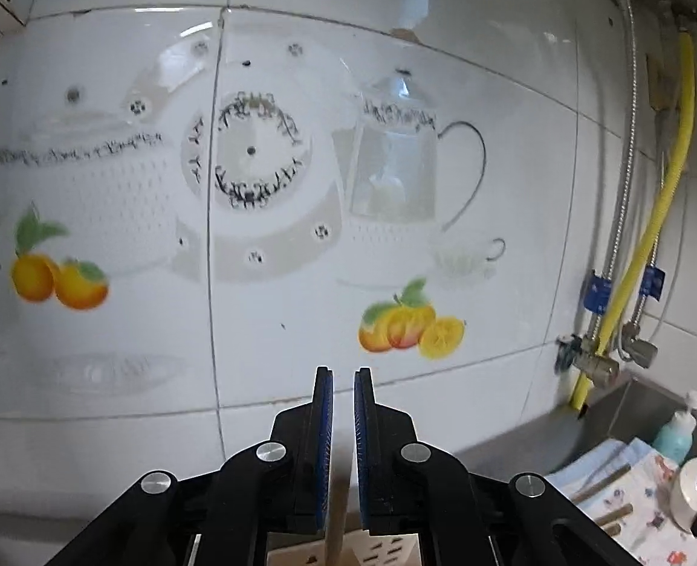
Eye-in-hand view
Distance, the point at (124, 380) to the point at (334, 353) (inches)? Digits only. 5.6
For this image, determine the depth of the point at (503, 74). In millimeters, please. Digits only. 247
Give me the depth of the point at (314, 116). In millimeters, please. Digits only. 200
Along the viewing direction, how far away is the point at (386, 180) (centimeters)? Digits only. 23.2
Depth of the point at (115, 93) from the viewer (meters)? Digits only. 0.150
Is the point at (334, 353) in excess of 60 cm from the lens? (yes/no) No.
